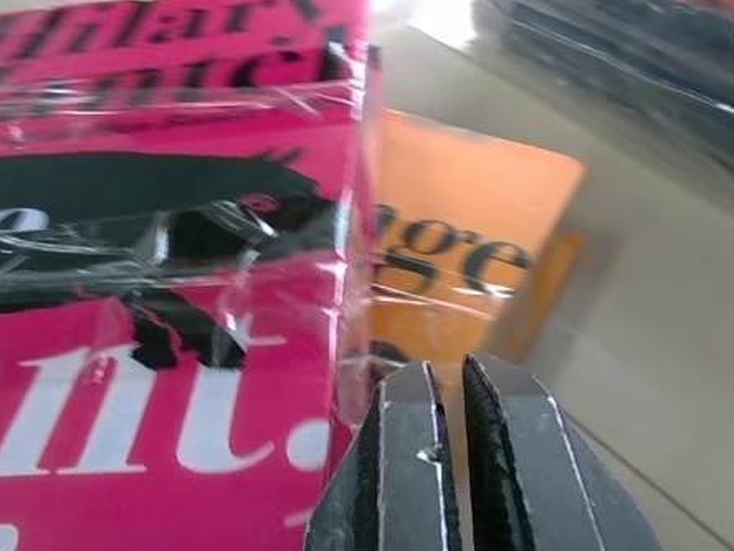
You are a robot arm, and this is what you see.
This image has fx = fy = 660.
### How far back from the lens is the surface at [182, 96]?
16 cm from the camera.

### What distance is the surface at [700, 472] from the camera at?
Around 15 cm.

### 20 cm: is the surface at [248, 232] farther than that from the camera?
No

